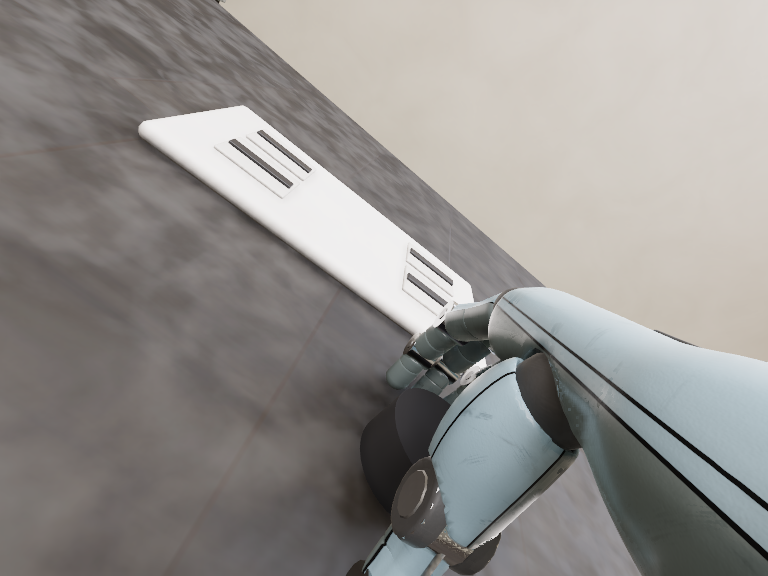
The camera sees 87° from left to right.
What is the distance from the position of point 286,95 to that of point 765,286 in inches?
103.00

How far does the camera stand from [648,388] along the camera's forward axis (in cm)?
6.8

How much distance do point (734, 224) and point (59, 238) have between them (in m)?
2.626

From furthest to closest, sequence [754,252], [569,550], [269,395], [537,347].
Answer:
1. [754,252]
2. [569,550]
3. [269,395]
4. [537,347]

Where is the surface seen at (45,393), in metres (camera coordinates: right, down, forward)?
(-0.106, 0.033, 0.128)

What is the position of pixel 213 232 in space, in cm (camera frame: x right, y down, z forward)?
(-10.1, -3.3, 24.1)

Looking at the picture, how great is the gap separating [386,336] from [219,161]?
0.165 metres

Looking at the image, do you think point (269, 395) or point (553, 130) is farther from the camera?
point (553, 130)

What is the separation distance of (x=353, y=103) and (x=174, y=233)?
2.034 meters

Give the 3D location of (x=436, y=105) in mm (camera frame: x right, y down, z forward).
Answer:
(256, -891, 1989)

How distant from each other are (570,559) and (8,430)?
10.97 inches

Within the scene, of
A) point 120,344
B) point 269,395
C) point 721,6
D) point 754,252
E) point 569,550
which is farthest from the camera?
point 754,252

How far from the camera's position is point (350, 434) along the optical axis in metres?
0.198

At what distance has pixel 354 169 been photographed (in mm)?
526

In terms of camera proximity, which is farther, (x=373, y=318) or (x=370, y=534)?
(x=373, y=318)

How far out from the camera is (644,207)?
2.034 metres

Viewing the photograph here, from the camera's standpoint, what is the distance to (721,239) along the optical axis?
6.693 feet

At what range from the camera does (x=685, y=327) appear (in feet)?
7.406

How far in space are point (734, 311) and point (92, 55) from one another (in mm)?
2826

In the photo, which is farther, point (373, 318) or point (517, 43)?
point (517, 43)

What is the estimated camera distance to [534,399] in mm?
98

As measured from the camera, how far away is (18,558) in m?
0.099

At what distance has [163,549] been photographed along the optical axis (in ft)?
0.391
